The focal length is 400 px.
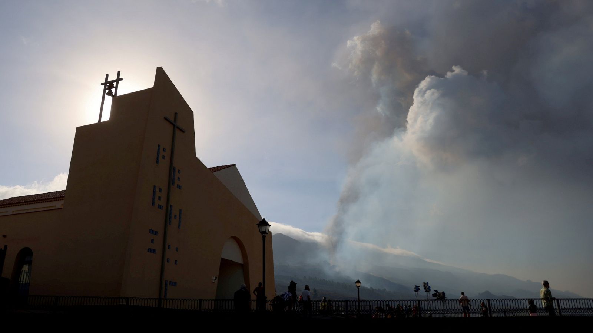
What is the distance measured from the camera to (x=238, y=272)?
1211 inches

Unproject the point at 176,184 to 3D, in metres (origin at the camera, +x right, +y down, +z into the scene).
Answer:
(-6.56, 1.01, 22.17)

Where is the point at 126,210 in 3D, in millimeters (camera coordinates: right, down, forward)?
(-7898, 2041, 18766)

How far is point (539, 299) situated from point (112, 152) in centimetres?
2085

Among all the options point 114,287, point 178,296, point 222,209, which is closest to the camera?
point 114,287

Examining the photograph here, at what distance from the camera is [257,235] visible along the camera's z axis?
109 ft

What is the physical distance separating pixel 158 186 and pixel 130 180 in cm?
161

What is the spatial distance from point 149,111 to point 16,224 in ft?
40.2

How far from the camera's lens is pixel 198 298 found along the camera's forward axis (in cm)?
2234

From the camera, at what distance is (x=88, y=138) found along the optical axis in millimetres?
21688

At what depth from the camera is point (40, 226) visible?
23484 millimetres

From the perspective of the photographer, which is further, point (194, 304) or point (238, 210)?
point (238, 210)

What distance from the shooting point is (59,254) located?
19.7m

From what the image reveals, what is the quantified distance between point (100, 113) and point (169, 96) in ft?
16.5

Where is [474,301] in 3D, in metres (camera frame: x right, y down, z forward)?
(7.89, 5.99, 17.89)

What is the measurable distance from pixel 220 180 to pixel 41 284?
42.0 ft

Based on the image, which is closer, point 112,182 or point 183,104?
point 112,182

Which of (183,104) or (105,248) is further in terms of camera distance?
(183,104)

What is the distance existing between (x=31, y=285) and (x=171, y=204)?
8031mm

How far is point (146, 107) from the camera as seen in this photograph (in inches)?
816

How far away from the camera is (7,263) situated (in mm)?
23844

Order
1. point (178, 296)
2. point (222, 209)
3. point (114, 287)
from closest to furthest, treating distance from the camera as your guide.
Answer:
point (114, 287) → point (178, 296) → point (222, 209)

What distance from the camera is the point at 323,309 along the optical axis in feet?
64.6
